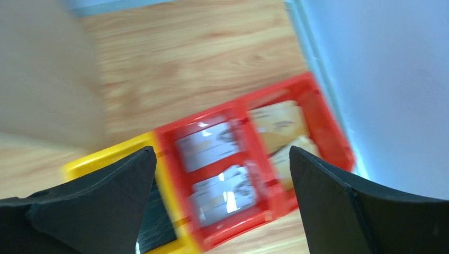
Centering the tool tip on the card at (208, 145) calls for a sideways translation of 1.7cm left.
